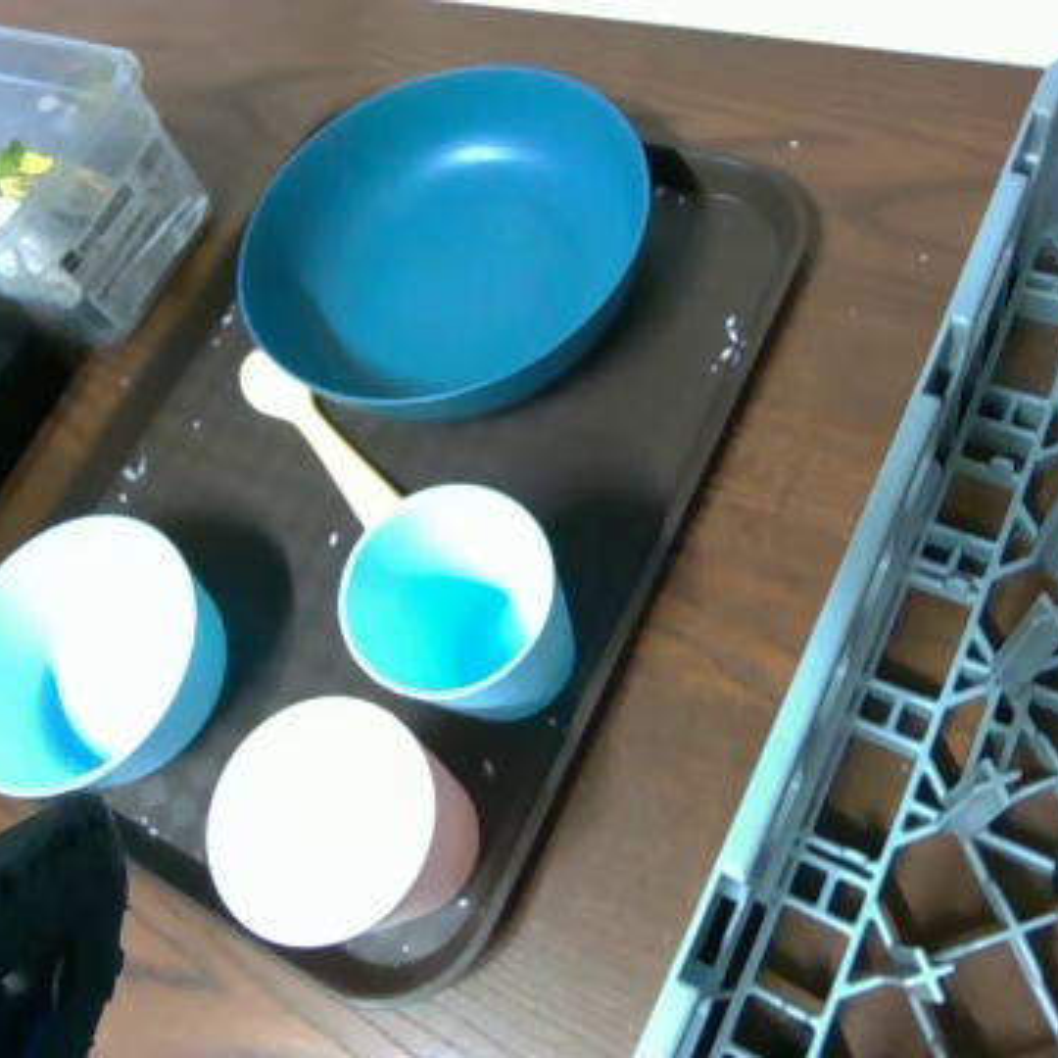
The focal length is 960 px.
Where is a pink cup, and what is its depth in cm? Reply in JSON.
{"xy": [342, 818], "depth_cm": 30.3}
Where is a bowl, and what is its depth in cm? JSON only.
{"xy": [89, 650], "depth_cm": 44.7}
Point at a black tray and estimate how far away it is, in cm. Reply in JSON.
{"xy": [598, 454], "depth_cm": 43.1}
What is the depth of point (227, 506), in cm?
46.5
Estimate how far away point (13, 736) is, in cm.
41.1
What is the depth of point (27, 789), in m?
0.372
